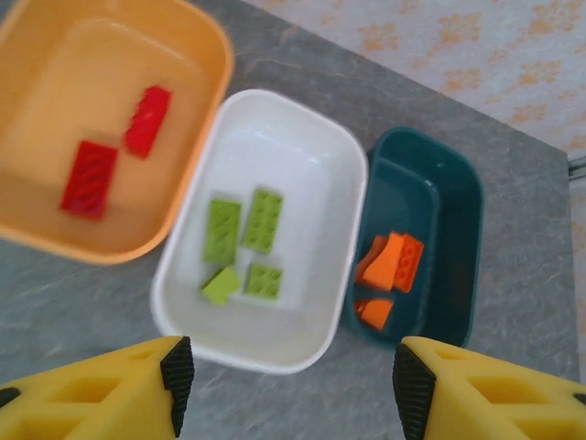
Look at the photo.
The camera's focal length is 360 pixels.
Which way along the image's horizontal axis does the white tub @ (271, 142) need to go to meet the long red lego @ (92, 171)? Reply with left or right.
left
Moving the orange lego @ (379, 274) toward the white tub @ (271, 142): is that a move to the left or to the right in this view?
left
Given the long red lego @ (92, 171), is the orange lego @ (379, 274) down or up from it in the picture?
down
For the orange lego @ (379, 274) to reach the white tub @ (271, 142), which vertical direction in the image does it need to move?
up
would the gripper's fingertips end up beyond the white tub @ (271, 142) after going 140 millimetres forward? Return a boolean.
false
